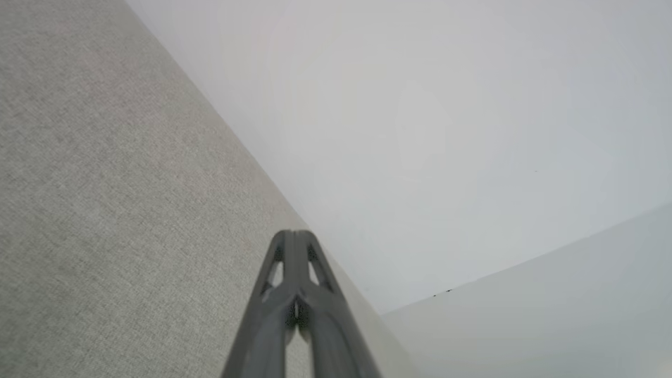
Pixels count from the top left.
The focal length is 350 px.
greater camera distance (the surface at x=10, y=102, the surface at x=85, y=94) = surface at x=85, y=94
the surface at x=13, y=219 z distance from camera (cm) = 14.2
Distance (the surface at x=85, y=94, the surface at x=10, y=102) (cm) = 5.2
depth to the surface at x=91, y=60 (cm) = 23.2
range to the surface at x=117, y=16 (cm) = 29.1
